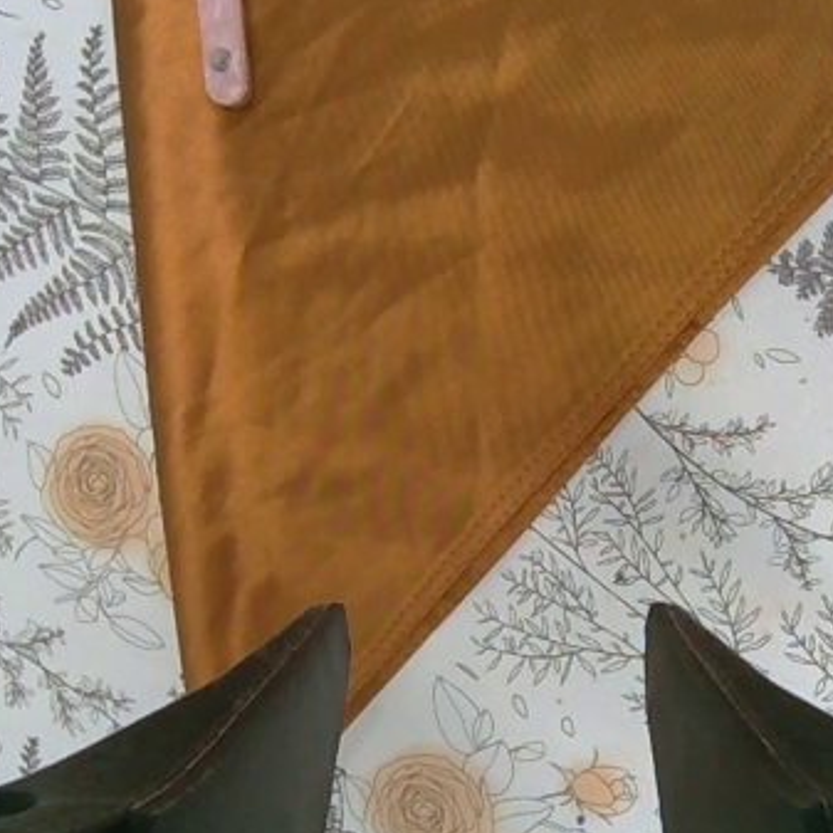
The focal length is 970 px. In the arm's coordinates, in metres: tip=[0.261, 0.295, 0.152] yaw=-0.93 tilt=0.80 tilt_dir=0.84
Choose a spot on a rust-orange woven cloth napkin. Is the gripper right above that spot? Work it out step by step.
Rust-orange woven cloth napkin: pixel (537, 122)
Spot straight below the gripper: (593, 527)
Error right in the image ≈ -0.016 m
Error up in the image ≈ 0.113 m
Image right, in the arm's axes = (cos(yaw), sin(yaw)) = (cos(-0.93), sin(-0.93)) = (0.598, -0.802)
Image up, in the arm's axes = (-sin(yaw), cos(yaw)) = (0.802, 0.598)
Move = error right * image right + error up * image up = -0.016 * (0.598, -0.802) + 0.113 * (0.802, 0.598) = (0.081, 0.080) m
Target = tip + move = (0.261, 0.295) + (0.081, 0.080) = (0.342, 0.375) m
Distance to move = sqrt(0.081^2 + 0.080^2) = 0.114 m
Lined up (within 0.02 m)? 0.114 >= 0.02, so no
